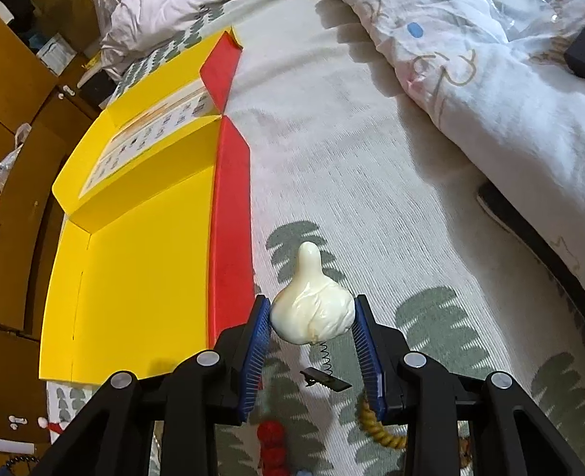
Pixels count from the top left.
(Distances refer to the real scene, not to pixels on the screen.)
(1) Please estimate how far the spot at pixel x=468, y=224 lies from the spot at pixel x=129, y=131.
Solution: Somewhere around 0.521 metres.
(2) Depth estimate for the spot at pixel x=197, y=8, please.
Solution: 0.601 metres.
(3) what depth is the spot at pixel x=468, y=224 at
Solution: That's 0.203 metres.
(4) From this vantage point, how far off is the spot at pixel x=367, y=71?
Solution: It's 0.298 metres away.
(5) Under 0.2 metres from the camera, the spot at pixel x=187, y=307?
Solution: no
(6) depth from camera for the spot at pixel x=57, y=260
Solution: I'd say 0.345 metres.
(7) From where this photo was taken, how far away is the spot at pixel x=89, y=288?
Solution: Somewhere near 0.355 metres.
